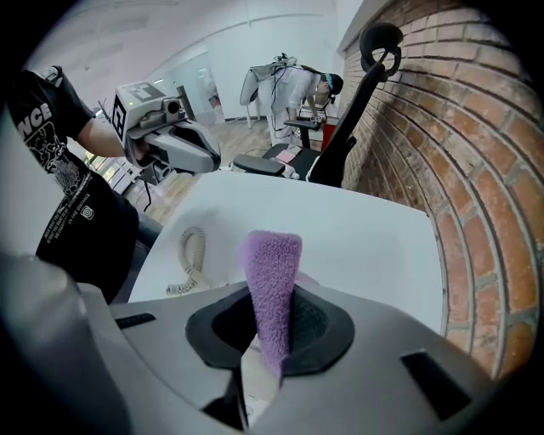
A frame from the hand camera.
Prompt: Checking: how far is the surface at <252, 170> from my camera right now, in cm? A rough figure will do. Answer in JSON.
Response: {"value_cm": 52}

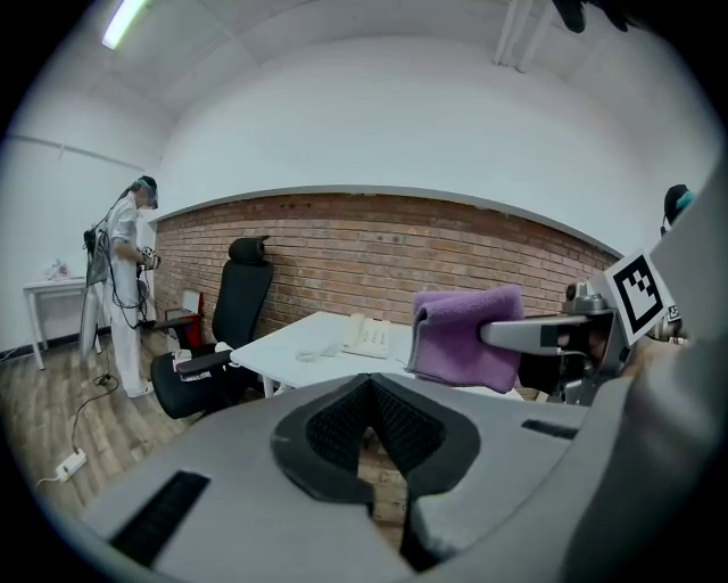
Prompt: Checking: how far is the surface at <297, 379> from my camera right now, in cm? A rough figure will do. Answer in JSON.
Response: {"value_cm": 36}

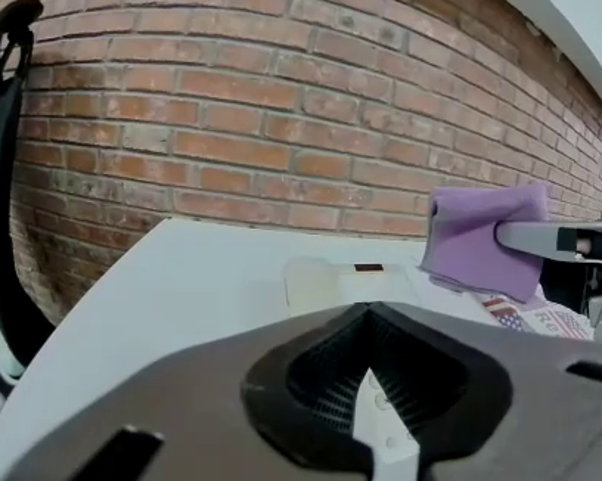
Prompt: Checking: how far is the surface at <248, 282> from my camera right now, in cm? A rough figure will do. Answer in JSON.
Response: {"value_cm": 35}

